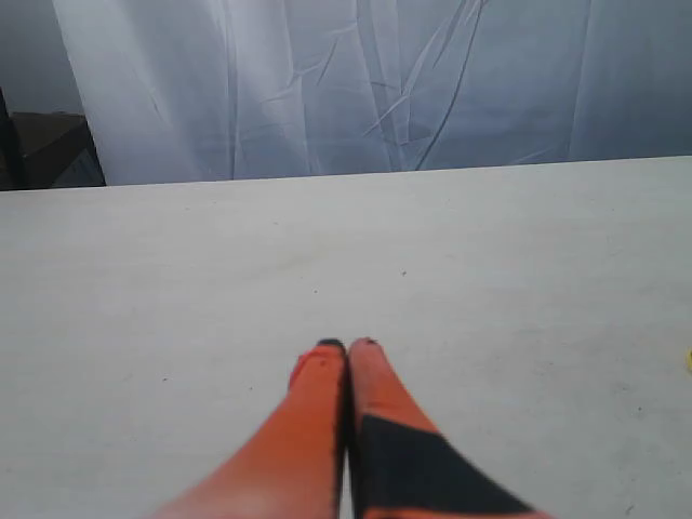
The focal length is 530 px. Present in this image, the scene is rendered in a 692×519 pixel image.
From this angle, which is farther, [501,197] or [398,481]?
[501,197]

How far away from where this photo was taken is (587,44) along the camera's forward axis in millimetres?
761

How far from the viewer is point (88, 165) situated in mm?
948

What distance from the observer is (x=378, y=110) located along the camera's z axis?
2.631 feet

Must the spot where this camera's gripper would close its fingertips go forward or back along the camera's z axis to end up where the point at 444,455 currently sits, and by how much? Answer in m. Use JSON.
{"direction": "back", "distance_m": 0.046}

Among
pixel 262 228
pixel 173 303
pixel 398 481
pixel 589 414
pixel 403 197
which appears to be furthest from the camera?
pixel 403 197

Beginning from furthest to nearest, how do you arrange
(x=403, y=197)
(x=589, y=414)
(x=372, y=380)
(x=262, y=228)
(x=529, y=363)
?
(x=403, y=197), (x=262, y=228), (x=529, y=363), (x=589, y=414), (x=372, y=380)

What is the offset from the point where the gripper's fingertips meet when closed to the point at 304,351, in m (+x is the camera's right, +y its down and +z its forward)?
(-0.032, 0.057, 0.289)

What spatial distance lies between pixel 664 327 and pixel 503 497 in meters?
0.42

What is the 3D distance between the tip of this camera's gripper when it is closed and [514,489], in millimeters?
235

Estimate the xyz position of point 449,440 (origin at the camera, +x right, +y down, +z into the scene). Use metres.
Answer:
(0.065, 0.128, 0.333)

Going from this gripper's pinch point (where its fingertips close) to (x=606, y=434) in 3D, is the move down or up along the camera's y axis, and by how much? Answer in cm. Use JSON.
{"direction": "down", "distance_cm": 9.1}

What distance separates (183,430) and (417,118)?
1.944 ft

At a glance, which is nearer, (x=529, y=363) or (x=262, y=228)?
(x=529, y=363)

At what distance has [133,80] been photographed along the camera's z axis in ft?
2.47

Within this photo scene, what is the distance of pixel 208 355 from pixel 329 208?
0.26 metres

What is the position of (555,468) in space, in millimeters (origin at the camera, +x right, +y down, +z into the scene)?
(123, 136, 314)

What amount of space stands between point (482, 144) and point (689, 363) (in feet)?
1.67

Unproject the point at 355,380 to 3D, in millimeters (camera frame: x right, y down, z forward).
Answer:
(2, 26, 95)

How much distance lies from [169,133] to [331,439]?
2.556ft

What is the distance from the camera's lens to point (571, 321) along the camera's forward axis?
1.393 ft

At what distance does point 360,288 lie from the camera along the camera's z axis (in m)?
0.48

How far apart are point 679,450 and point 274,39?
0.66m

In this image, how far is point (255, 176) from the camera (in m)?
0.84

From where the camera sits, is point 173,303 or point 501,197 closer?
point 173,303

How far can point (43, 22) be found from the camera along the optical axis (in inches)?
32.94

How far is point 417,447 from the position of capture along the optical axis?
2.96 inches
